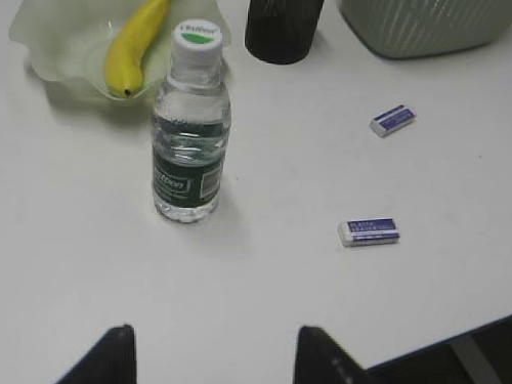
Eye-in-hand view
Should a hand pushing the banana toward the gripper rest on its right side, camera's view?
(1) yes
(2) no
(2) no
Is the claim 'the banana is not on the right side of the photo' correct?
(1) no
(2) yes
(2) yes
